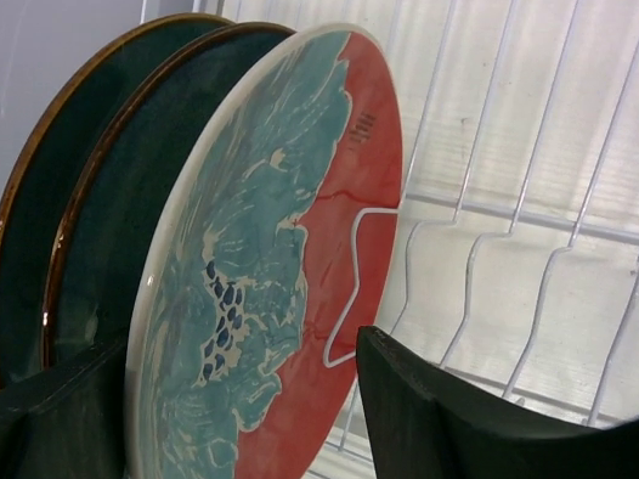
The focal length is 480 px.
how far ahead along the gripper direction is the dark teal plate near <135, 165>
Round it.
3 cm in the pointing direction.

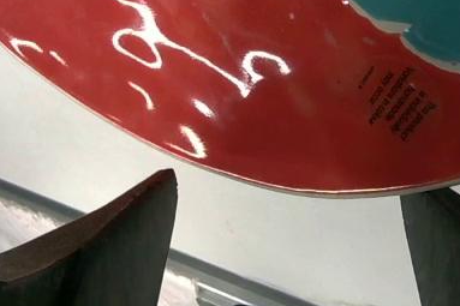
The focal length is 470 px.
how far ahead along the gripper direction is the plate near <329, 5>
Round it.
1 cm in the pointing direction.

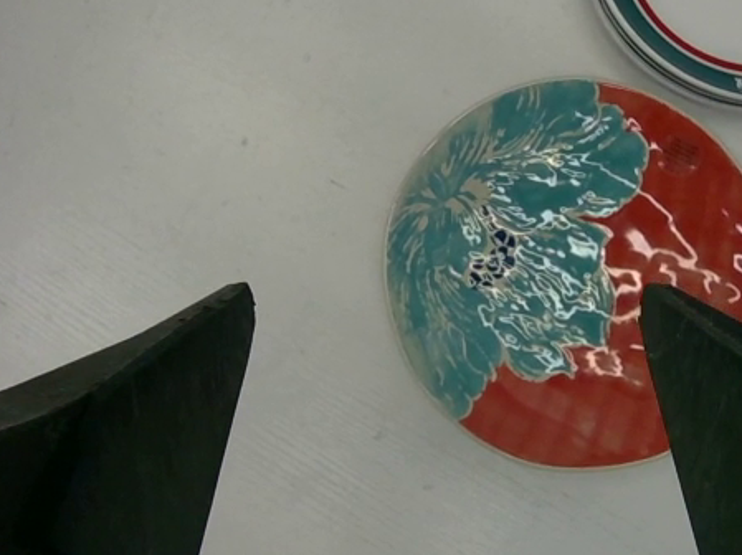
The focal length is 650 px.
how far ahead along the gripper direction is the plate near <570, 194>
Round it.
17 cm in the pointing direction.

